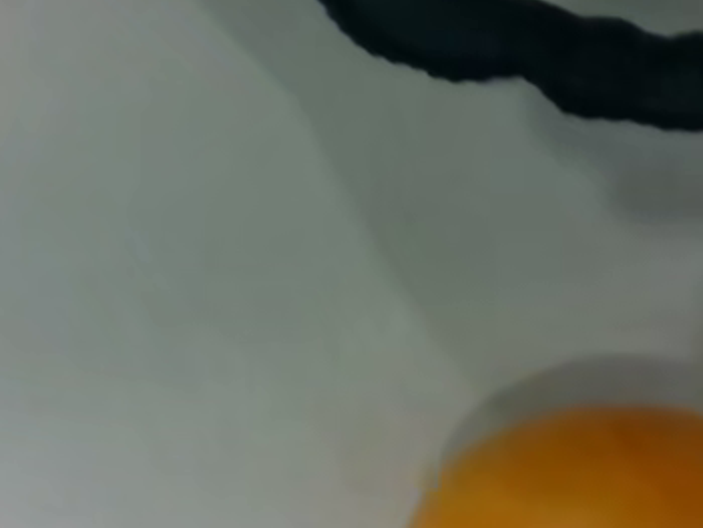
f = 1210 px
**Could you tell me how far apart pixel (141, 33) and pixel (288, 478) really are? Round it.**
10 centimeters.

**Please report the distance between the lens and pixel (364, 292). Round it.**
26 centimeters.

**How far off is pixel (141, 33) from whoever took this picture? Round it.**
26 centimeters.

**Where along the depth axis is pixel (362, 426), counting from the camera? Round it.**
26 centimeters.

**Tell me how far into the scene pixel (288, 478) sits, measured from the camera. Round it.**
26 centimeters.

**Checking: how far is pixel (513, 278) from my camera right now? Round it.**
26 centimeters.

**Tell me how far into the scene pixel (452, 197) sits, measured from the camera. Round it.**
26 centimeters.

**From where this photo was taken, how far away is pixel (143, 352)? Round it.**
25 centimeters.

